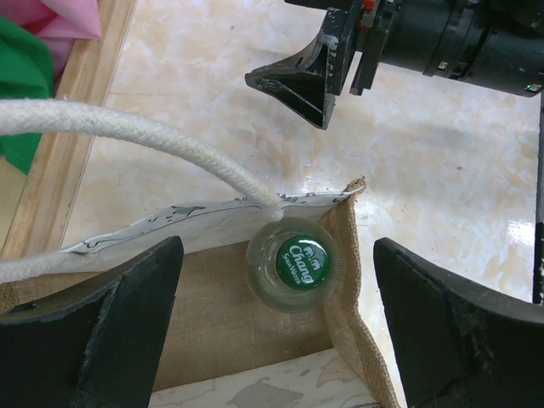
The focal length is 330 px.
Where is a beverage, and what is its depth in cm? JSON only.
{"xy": [293, 255], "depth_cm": 15.9}
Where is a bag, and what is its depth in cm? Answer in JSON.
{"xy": [223, 331], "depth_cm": 30.8}
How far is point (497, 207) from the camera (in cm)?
34.4
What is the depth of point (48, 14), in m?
0.274
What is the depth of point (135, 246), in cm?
22.6
